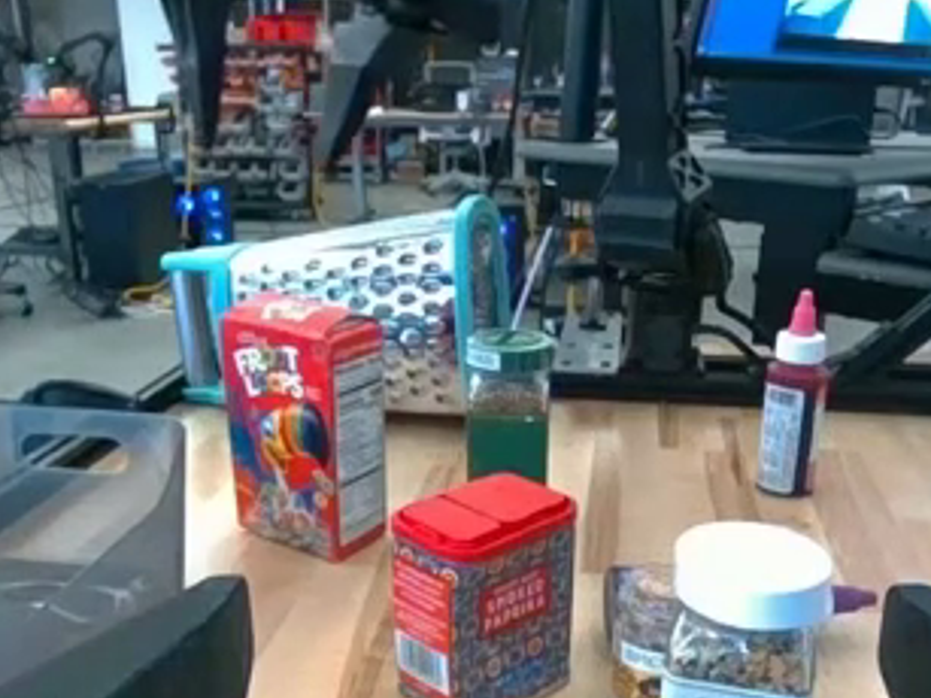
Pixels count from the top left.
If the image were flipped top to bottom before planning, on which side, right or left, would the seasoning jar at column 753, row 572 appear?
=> Right.
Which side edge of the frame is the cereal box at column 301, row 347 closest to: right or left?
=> Left.
